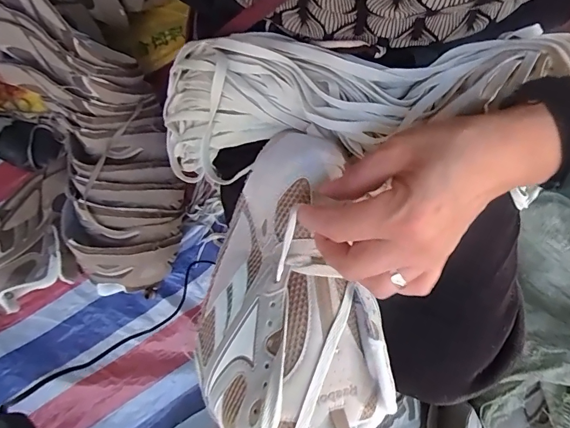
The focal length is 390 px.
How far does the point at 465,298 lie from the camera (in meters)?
0.29

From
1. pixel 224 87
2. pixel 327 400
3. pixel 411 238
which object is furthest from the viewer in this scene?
pixel 224 87

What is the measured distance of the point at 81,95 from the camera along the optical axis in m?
0.68

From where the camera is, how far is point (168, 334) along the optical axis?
2.561 ft

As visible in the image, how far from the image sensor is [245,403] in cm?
24.9

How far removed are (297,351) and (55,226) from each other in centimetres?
69.5

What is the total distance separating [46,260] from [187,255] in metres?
0.24

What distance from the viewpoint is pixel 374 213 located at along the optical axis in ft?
0.67

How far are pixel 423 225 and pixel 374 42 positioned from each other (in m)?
0.16

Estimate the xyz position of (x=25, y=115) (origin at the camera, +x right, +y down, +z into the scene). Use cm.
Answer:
(-53.4, -20.7, 88.1)

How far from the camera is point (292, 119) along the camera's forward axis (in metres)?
0.32

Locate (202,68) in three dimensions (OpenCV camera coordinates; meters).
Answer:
(-0.064, -0.118, 0.323)

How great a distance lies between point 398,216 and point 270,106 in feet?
0.53

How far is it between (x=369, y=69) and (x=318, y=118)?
5.2 cm

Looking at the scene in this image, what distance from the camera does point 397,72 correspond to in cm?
27.9

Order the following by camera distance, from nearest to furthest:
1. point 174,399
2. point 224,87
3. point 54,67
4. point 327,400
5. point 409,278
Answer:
1. point 409,278
2. point 327,400
3. point 224,87
4. point 54,67
5. point 174,399

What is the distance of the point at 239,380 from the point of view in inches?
10.16

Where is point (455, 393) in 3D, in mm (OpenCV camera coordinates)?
(132, 138, 284)

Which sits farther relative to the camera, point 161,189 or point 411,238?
point 161,189

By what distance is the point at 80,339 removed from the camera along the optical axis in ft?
2.66

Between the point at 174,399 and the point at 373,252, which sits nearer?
the point at 373,252

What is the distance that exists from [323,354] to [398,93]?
20.9 cm

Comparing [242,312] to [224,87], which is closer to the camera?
[242,312]
